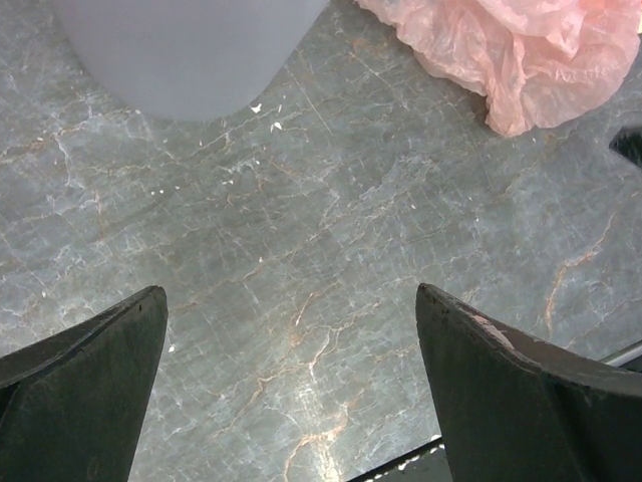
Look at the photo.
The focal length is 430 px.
Prompt: In terms of distance to the camera, which is greater: pixel (371,101) or pixel (241,298)?
Response: Pixel (371,101).

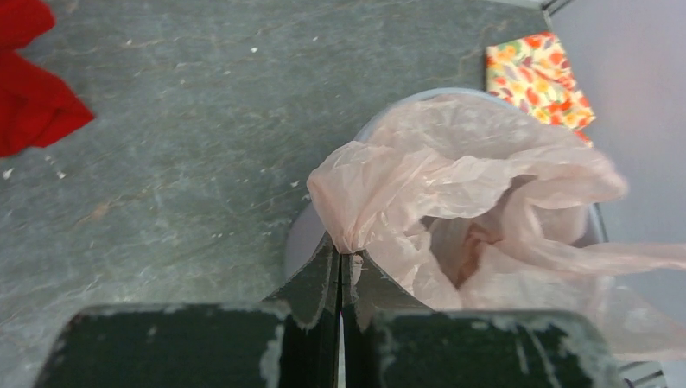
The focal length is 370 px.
Prompt: In terms of distance to the camera, which is greater: pixel (213,321) or pixel (242,163)?
Response: Pixel (242,163).

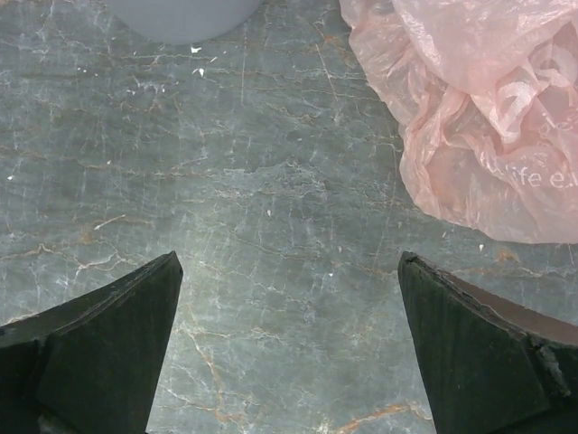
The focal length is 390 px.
Prompt: In terms of distance to the camera, which is greater: pixel (512,311) or pixel (139,399)?
Response: Pixel (139,399).

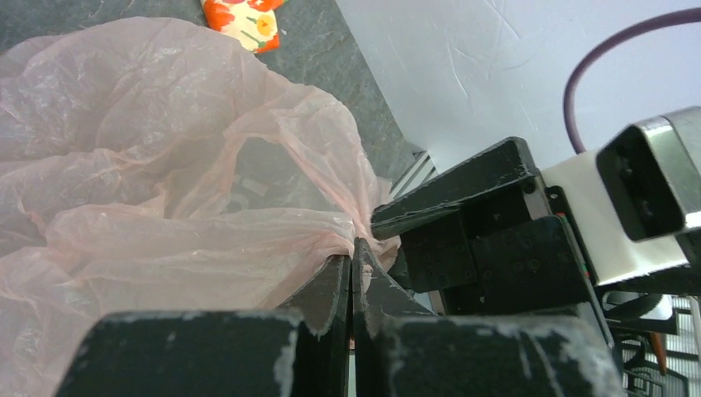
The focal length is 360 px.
Prompt: In terms of distance to the camera, which is greater: pixel (655,197) or pixel (615,119)?
Response: Pixel (615,119).

